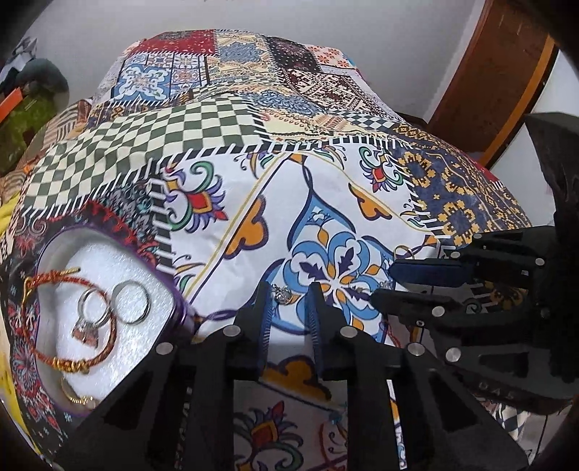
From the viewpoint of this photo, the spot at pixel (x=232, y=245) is 5.0 in away.
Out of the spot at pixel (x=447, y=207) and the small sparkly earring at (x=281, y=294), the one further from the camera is the spot at pixel (x=447, y=207).
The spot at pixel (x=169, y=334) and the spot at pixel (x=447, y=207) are 8.6 in apart.
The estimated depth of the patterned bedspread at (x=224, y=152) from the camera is 5.5 in.
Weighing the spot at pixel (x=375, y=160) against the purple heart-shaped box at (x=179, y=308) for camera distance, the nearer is the purple heart-shaped box at (x=179, y=308).
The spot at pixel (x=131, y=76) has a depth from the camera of 11.0 in.
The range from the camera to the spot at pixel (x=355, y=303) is 5.1 in.
